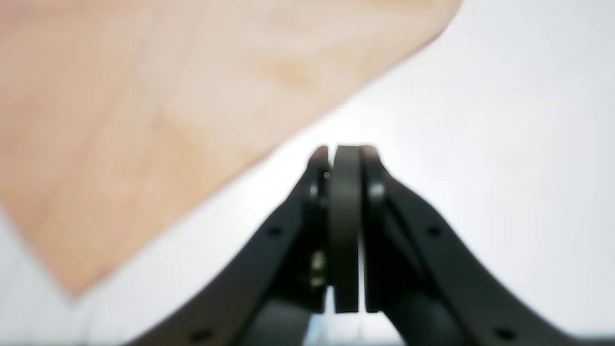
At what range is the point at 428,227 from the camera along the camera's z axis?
83 millimetres

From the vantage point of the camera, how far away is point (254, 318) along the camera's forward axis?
0.06 metres

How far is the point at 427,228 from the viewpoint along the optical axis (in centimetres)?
8.2

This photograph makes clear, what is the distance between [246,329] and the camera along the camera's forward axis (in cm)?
6.1

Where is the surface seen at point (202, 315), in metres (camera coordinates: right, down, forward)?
(-0.016, 0.023, 0.064)

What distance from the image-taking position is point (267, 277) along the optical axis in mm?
72

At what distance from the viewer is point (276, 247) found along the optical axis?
81 mm

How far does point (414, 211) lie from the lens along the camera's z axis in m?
0.09

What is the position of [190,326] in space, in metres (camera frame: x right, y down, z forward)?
(-0.018, 0.023, 0.062)

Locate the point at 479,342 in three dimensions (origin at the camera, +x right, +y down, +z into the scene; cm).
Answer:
(2.4, 2.4, 5.2)

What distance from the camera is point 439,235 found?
0.262ft

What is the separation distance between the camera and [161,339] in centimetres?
6.0
